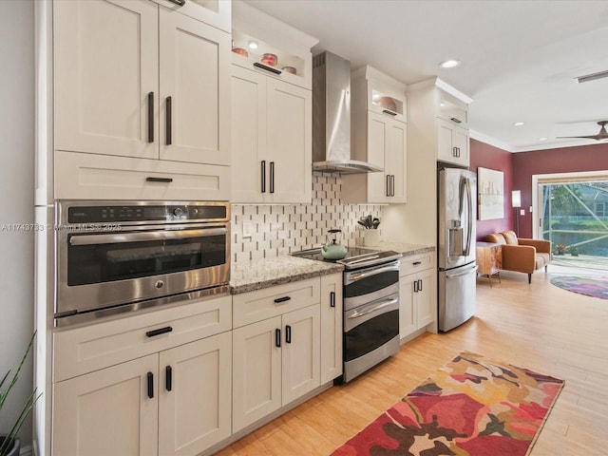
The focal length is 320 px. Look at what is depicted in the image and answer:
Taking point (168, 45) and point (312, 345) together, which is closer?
point (168, 45)

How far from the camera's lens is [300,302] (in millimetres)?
2117

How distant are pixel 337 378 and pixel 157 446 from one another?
54.3 inches

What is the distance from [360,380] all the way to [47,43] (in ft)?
9.06

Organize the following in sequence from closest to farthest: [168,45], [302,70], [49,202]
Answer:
[49,202], [168,45], [302,70]

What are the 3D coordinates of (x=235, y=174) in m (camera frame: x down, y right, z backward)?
(-0.36, -0.47, -2.16)

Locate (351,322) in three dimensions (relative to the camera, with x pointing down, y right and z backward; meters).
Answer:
(0.72, 0.37, -2.44)

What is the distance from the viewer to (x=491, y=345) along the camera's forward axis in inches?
128

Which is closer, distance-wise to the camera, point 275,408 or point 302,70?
point 275,408

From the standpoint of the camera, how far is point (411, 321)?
10.7 feet

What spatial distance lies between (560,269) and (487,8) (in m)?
6.96

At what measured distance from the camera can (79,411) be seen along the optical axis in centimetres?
131

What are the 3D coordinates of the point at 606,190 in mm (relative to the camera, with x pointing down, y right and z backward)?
(-800, 6453, -6832)

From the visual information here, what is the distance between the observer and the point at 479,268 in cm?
566

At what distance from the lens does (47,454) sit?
4.14 ft

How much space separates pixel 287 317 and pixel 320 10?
2.12 m

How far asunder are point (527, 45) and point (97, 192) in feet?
11.3

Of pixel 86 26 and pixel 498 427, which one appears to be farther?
pixel 498 427

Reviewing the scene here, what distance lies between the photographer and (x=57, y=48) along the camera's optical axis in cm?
125

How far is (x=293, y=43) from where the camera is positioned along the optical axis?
98.7 inches

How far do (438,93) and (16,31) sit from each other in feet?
11.5

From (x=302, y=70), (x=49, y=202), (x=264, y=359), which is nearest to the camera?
(x=49, y=202)

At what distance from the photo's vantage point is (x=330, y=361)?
7.67 ft
